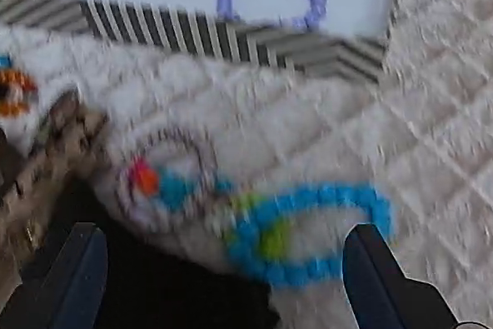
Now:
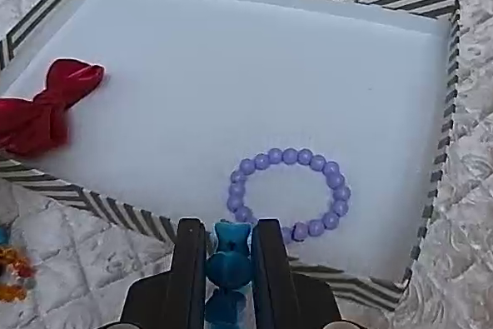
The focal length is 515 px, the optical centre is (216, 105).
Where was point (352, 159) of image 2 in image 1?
out of view
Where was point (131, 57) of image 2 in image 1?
out of view
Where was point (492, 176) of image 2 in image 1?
out of view
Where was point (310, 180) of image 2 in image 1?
out of view
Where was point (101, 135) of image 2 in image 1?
out of view
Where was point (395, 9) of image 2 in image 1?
out of view
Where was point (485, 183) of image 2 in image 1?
out of view
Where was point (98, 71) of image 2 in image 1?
out of view
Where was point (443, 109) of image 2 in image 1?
out of view
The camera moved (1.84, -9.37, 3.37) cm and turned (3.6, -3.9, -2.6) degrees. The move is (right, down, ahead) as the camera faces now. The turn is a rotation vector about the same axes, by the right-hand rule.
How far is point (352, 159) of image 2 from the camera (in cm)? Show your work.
In image 1: out of view, so can't triangulate
Depth: about 30.4 cm
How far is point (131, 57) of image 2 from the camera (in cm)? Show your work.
In image 1: out of view, so can't triangulate
Depth: about 40.1 cm
